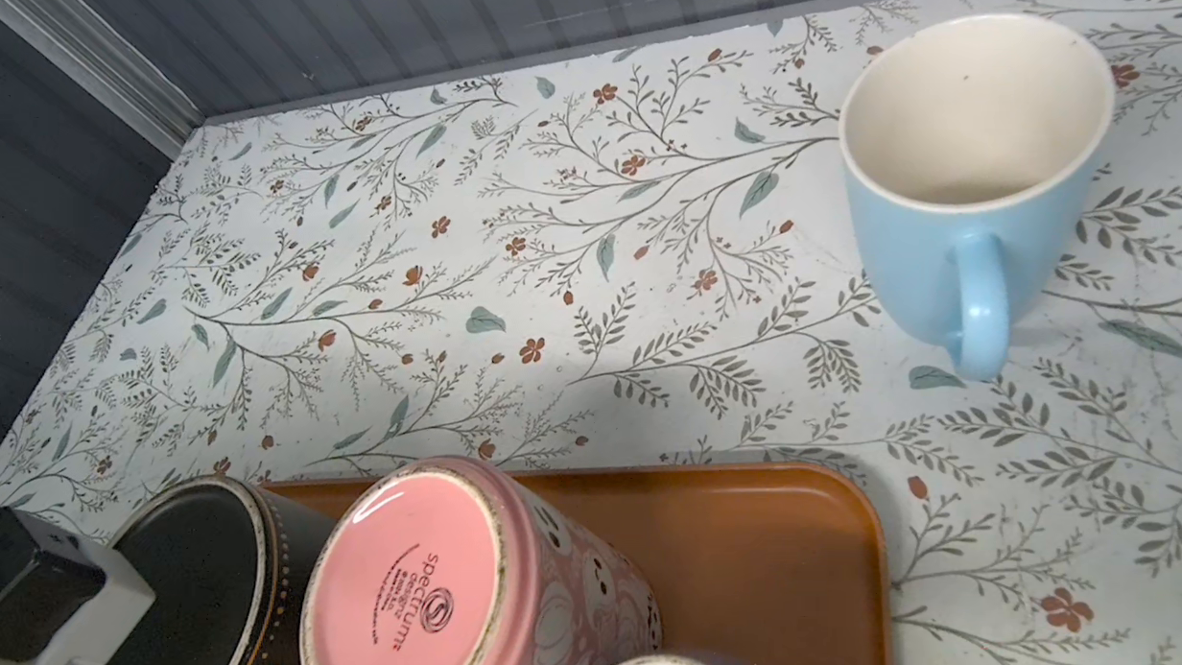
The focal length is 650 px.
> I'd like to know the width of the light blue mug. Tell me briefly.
My estimate is 3.4 inches.
